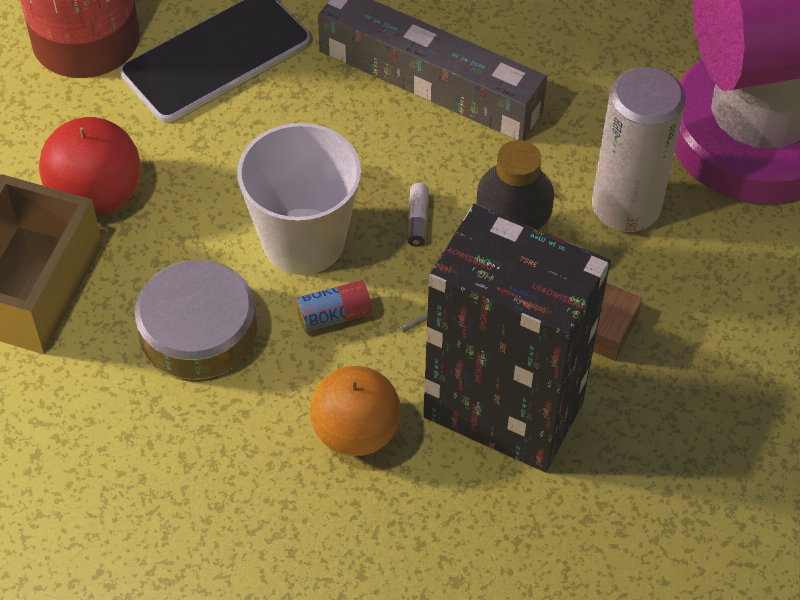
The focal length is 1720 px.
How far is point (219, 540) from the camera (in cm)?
115.1
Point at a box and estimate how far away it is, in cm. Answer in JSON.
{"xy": [511, 335], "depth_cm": 106.6}
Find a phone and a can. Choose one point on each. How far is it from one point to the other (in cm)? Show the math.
Phone: pixel (214, 57), depth ~ 138.0 cm
Can: pixel (637, 148), depth ~ 121.0 cm
Difference across the image ~ 32.9 cm
Depth difference = 138.0 - 121.0 = 17.0 cm
Straight-line distance = sqrt(difference across the image**2 + depth difference**2) = sqrt(32.9**2 + 17.0**2) = 37.0 cm
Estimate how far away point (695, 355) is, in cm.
123.6
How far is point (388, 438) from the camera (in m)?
1.17
